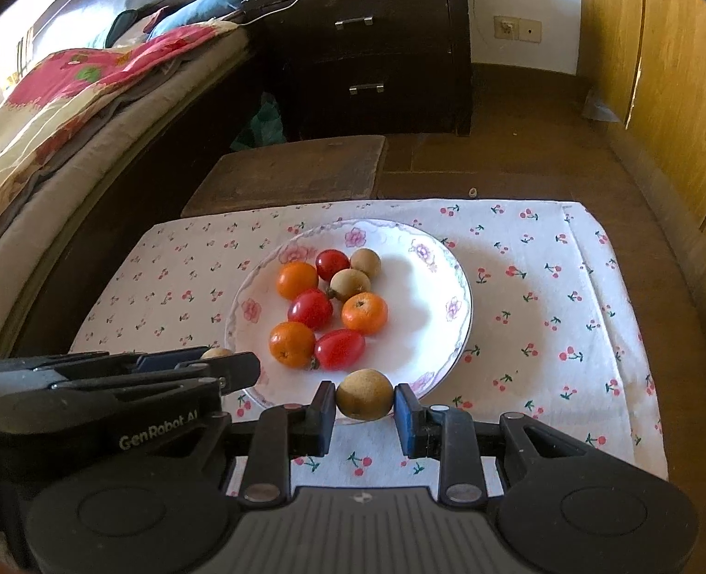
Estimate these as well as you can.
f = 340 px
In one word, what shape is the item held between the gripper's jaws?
Round

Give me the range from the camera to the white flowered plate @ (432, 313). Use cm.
Looks like 25.5 cm.

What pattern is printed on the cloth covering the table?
It has small red cherries printed on a pale background.

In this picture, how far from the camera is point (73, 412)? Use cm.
Looks like 6.4 cm.

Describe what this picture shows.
A black gripper holds a round brownish item above a table where a plate of small red, orange and tan fruits sits, with a bed and dark drawers in the background.

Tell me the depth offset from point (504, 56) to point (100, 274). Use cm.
-54.2 cm.

